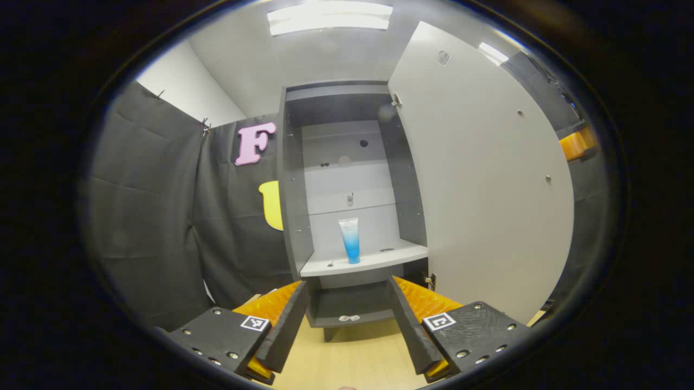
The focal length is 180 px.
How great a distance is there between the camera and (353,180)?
0.755 meters

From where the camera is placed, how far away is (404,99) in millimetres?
432

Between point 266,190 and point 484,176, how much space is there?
102.8 cm

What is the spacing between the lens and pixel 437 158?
36.1 centimetres

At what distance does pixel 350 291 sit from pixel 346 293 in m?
0.021

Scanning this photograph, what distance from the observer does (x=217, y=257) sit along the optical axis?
2.649ft

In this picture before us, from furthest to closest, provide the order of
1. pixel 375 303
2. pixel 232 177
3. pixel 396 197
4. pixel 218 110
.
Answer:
pixel 218 110 → pixel 232 177 → pixel 396 197 → pixel 375 303

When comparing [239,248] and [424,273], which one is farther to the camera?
[239,248]

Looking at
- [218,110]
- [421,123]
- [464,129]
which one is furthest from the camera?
[218,110]

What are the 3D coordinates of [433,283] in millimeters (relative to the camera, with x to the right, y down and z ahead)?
(249, 276, 392)

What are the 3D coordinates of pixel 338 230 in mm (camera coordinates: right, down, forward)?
(-30, 158, 721)

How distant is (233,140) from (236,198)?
51.5cm

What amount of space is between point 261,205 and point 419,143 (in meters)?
0.897

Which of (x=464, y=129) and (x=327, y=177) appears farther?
(x=327, y=177)

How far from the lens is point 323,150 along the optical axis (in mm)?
774

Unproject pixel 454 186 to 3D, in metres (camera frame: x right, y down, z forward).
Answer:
(0.228, -0.026, 0.315)

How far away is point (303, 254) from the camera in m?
0.502

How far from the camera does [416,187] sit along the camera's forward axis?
0.504 meters

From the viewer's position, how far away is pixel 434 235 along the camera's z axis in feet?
1.348

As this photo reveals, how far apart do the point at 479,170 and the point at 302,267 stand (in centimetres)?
49.5

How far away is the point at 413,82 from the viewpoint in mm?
351

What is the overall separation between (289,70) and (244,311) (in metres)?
2.687

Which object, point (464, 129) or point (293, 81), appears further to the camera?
point (293, 81)
